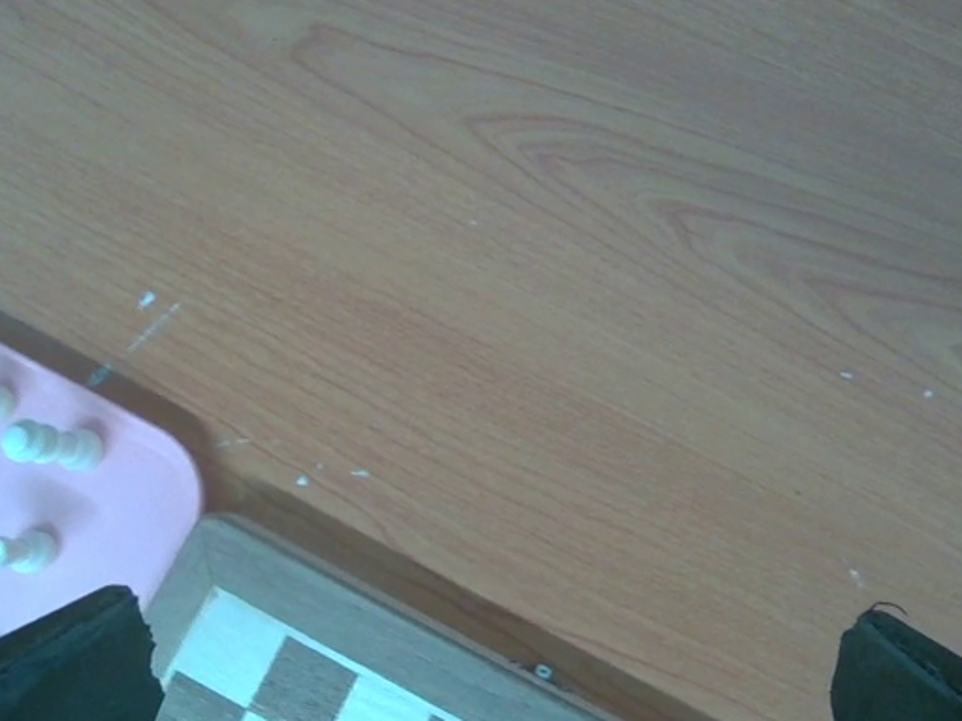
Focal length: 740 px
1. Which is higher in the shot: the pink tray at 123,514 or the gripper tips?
the pink tray at 123,514
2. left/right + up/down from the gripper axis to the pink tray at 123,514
left: 156 mm and down: 109 mm
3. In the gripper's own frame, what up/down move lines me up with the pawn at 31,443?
down: 62 mm
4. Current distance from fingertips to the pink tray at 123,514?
about 258 mm
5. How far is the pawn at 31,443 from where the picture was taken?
about 262 mm
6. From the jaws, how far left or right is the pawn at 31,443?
left: 169 mm
